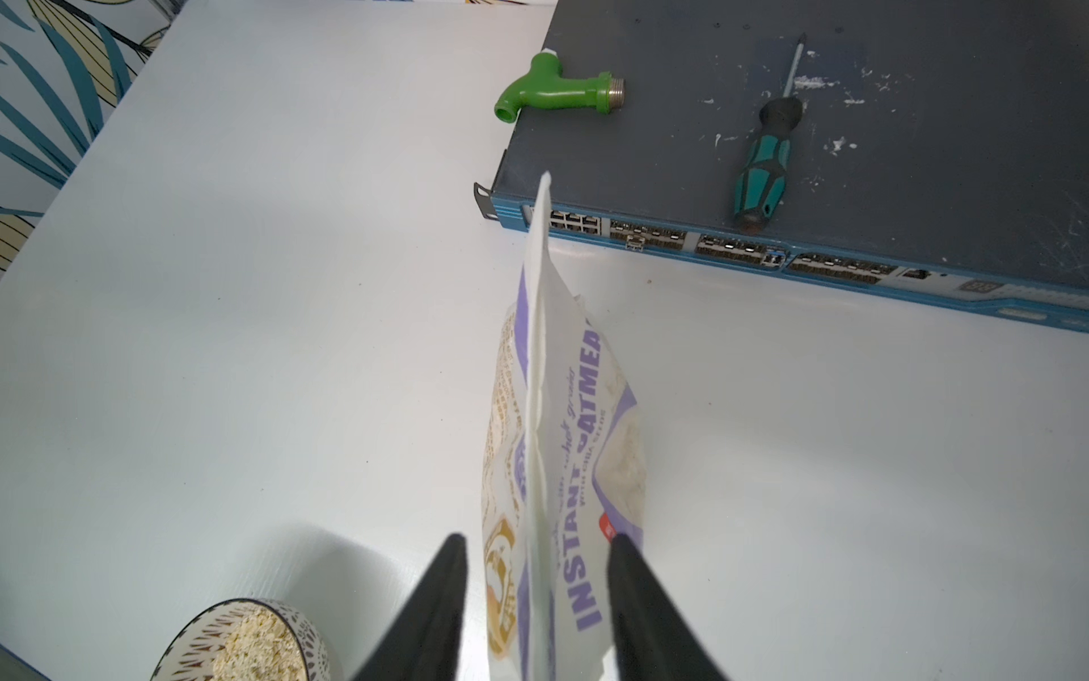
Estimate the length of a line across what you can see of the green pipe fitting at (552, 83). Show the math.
Actual size ≈ 8.7 cm
Edges: (507, 88), (613, 78)
Size in the image = √((613 - 507)² + (88 - 78)²) = 106 px
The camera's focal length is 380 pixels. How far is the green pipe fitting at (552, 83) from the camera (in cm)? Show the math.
Distance from the camera = focal length × actual size / size in the image = 380 × 8.7 / 106 = 31.2 cm
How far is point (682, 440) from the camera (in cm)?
27.7
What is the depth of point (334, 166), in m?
0.416
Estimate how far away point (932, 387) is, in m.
0.261
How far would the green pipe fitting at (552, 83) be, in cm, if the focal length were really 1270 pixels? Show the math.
Distance from the camera = focal length × actual size / size in the image = 1270 × 8.7 / 106 = 104.2 cm
